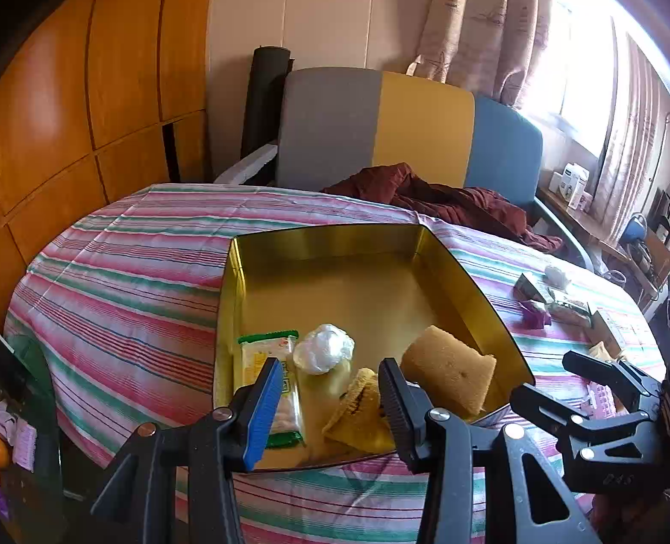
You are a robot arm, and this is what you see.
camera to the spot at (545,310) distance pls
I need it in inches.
11.5

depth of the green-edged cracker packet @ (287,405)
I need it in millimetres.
187

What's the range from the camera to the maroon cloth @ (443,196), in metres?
0.625

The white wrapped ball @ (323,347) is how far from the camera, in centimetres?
20.8

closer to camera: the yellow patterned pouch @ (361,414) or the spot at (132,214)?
yellow patterned pouch @ (361,414)

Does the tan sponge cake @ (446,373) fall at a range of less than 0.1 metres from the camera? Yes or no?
No.

